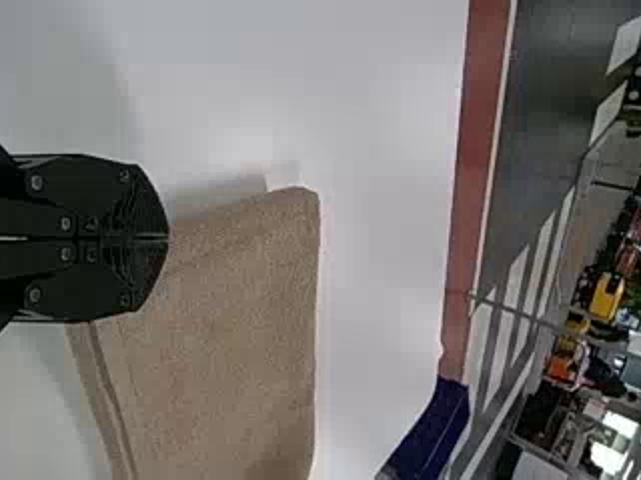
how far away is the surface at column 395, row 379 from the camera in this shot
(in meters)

I'd say 0.637m.

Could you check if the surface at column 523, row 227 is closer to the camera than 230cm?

No

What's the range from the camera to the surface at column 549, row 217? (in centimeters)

Around 538.6cm.

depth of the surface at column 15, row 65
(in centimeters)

The camera is 19.3cm from the surface at column 15, row 65.

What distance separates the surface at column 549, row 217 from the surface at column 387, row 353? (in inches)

Just about 218.1in.

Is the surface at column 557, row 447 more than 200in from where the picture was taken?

Yes

